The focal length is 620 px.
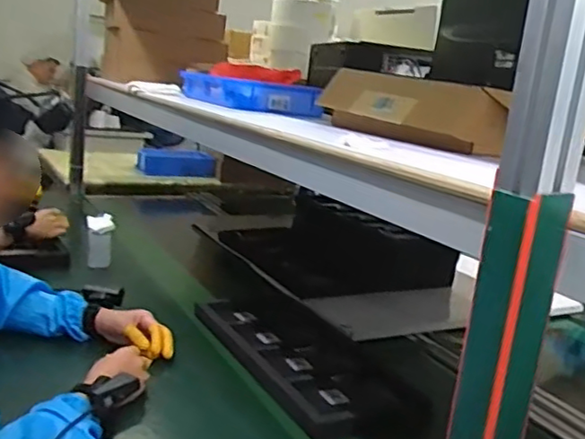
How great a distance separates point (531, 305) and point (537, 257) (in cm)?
3.9

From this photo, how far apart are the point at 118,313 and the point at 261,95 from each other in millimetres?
570

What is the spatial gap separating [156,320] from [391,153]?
1.689 ft

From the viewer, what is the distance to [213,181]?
8.377 feet

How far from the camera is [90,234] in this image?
4.481 ft

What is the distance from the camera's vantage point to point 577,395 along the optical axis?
1958mm

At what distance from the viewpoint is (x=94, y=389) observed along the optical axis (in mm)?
788

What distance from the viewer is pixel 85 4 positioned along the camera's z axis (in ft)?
7.944

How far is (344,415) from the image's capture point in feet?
2.978

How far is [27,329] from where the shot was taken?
986 mm

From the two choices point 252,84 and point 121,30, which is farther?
point 121,30

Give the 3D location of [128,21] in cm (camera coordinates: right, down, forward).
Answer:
(-57.3, -69.1, 217.6)

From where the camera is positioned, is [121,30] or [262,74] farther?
[121,30]

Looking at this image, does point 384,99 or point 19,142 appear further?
point 384,99

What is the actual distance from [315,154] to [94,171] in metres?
1.416

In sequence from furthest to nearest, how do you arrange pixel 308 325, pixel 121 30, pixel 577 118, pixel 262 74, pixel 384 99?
pixel 121 30 → pixel 262 74 → pixel 308 325 → pixel 384 99 → pixel 577 118

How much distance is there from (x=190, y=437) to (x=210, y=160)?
1.768 meters

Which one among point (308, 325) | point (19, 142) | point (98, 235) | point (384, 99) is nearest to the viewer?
point (19, 142)

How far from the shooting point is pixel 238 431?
2.767ft

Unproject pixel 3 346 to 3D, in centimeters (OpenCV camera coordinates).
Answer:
(-44.1, 19.3, 94.9)

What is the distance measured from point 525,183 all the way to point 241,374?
626 millimetres

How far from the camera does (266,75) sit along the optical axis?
153.5cm

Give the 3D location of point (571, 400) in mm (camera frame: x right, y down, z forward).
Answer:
(883, 573, 1967)
